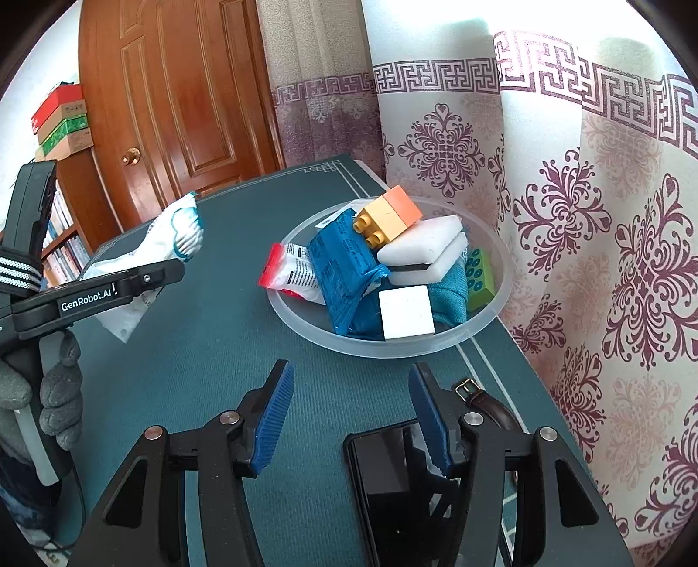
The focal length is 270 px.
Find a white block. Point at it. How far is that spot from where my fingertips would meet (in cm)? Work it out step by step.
Where the fingertips would meet: pixel (352, 369), depth ≈ 12.9 cm
White block: pixel (405, 308), depth ≈ 15.8 cm
Ahead = object depth − fingertip depth = 15.8 − 12.9 = 2.9 cm
Right of the fingertips ≈ 3.2 cm
Down from the fingertips ≈ -2.9 cm
Straight-line distance = √(ahead² + right² + down²) = √(2.9² + 3.2² + (-2.9)²) = 5.2 cm
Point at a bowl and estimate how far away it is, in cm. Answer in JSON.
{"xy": [301, 322], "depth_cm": 18.5}
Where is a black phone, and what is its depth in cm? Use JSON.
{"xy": [403, 496], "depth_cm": 11.7}
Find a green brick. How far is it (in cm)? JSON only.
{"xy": [478, 270], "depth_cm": 21.1}
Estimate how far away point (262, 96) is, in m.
0.715
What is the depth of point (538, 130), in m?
0.121
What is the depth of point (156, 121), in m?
0.630
